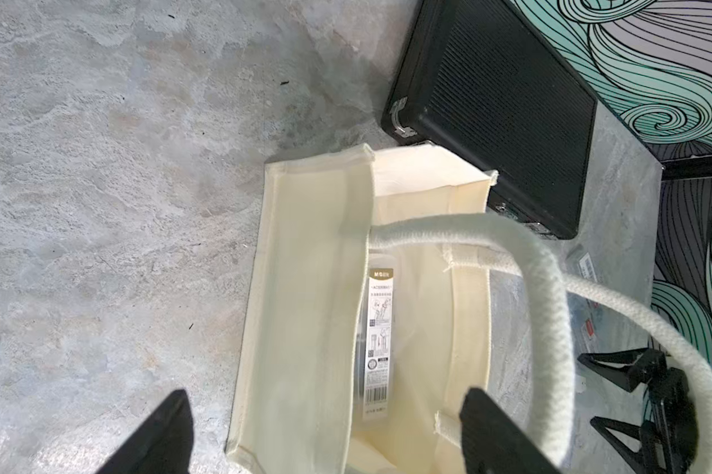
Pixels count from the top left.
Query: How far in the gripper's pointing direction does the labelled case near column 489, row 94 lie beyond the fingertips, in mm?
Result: I'd say 369 millimeters.
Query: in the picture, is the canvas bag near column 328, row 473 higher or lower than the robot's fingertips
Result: In the picture, the canvas bag near column 328, row 473 appears lower than the robot's fingertips.
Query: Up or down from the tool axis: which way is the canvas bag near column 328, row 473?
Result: It's down in the gripper's frame.
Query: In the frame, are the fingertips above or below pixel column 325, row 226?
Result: In the frame, the fingertips are below pixel column 325, row 226.
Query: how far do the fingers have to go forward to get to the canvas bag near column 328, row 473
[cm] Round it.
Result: Around 6 centimeters forward.
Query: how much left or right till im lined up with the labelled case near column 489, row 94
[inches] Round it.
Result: Should be 7 inches right.
